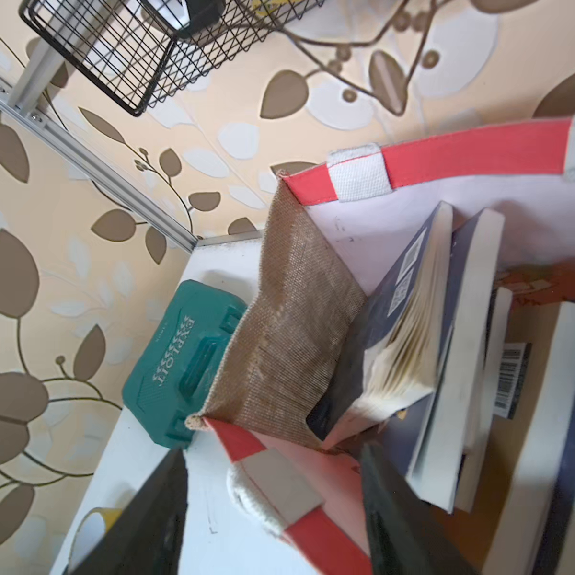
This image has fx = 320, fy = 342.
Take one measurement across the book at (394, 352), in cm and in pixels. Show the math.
True size ≈ 14.1 cm
Edges: (355, 434), (451, 234)
Size in pixels = √((451 − 355)² + (434 − 234)²) = 222 px
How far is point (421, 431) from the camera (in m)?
0.160
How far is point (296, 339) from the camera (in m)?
0.274
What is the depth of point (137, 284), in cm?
79.6
